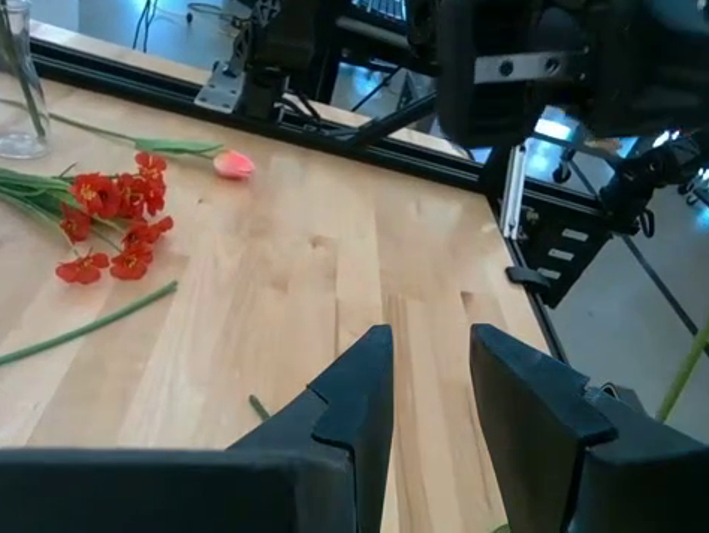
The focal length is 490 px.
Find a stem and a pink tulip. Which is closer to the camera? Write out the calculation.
Stem: pixel (148, 300), depth ≈ 40.1 cm
Pink tulip: pixel (232, 163), depth ≈ 56.4 cm
Comparison: 40.1 < 56.4
Answer: stem
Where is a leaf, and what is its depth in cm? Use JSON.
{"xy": [178, 144], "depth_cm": 57.1}
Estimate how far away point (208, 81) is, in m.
0.705
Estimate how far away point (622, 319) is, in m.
2.351
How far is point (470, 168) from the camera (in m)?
0.780
